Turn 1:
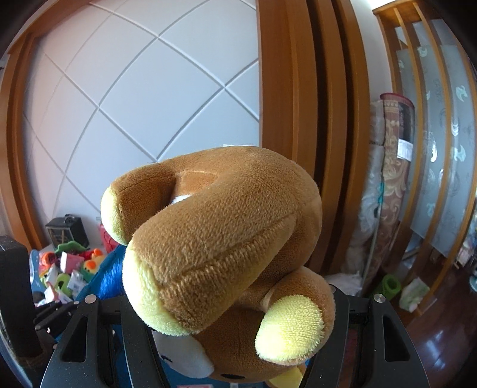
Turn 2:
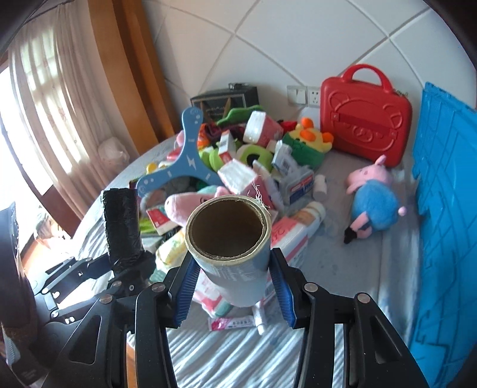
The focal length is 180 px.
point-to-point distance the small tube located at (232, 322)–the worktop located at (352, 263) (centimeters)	22.8
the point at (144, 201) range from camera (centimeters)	39.7
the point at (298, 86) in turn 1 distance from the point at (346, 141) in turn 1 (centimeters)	30.6
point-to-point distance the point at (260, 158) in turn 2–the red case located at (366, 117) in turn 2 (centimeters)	33.3
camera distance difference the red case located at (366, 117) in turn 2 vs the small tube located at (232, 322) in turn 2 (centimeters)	12.1
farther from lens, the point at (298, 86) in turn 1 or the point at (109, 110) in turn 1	point at (109, 110) in turn 1
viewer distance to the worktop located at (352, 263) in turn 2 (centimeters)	26.8
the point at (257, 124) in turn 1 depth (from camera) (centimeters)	70.6
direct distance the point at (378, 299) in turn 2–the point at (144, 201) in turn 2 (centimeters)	51.9
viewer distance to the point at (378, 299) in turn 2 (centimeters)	20.3
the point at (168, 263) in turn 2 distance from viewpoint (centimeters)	28.7
